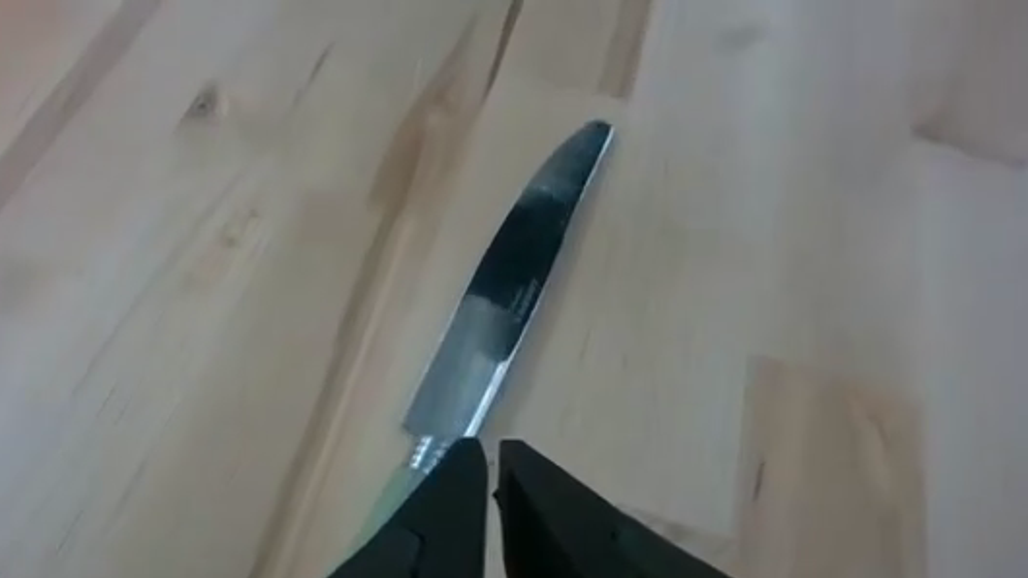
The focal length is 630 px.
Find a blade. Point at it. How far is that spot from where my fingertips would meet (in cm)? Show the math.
Where the fingertips would meet: pixel (492, 465), depth ≈ 11.0 cm
Blade: pixel (470, 365), depth ≈ 15.7 cm
Forward = object depth - fingertip depth = 15.7 - 11.0 = 4.7 cm
Right of the fingertips ≈ -0.1 cm
Down from the fingertips ≈ -1.6 cm
Straight-line distance = sqrt(forward^2 + right^2 + down^2) = sqrt(4.7^2 + (-0.1)^2 + (-1.6)^2) = 5.0 cm
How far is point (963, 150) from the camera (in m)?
0.193
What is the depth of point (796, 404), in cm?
15.5
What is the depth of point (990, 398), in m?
0.157
